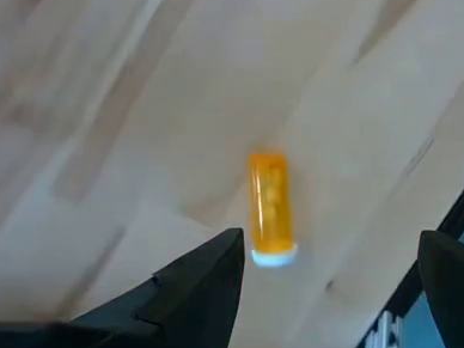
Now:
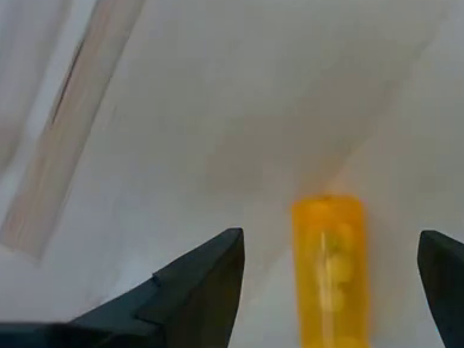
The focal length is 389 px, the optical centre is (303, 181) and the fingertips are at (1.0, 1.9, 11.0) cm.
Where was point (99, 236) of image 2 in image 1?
[126, 185]
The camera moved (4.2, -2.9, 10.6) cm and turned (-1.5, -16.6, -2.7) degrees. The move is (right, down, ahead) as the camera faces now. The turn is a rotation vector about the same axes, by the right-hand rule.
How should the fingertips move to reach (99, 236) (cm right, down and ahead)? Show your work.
Same point in image 1: (126, 185)
Lens distortion: small
Without the rotation = (126, 185) rotated by (1.5, 16.6, 2.7) degrees = (249, 170)
Shift in x = 249 - 99 = 150 px
Pixels from centre = 249 - 303 = -54 px
Depth = (focal length * move right - pixels from centre * move ahead) / shift = (389 * 4.2 - (-54) * 10.6) / 150 = (1633.8 - (-572.4)) / 150 = 2206.2 / 150 = 14.7 cm
Right of the camera = (x - centre x) * depth / focal length = (99 - 303) * 14.7 / 389 = -7.7 cm
Down from the camera = (y - centre y) * depth / focal length = (236 - 181) * 14.7 / 389 = 2.1 cm
From the fingertips = (right, down, depth) - fingertips = (-7.7, 2.1, 14.7) - (1.0, 1.9, 11.0) = (-8.7, 0.2, 3.7) cm
Is that point where the fingertips would close? no
